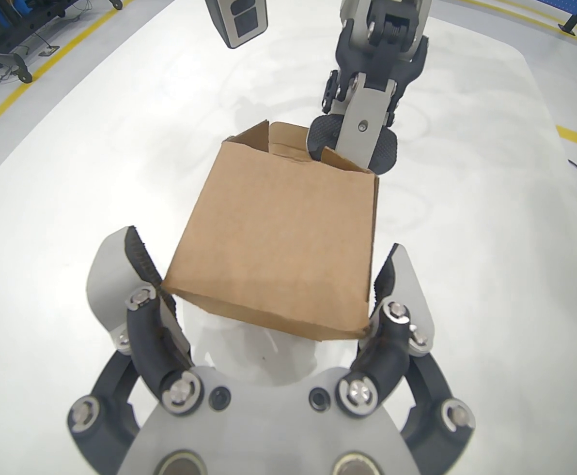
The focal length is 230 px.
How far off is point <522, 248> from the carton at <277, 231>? About 23.8 cm.
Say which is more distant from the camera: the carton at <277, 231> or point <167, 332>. The carton at <277, 231>.
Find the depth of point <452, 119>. About 27.1 cm.
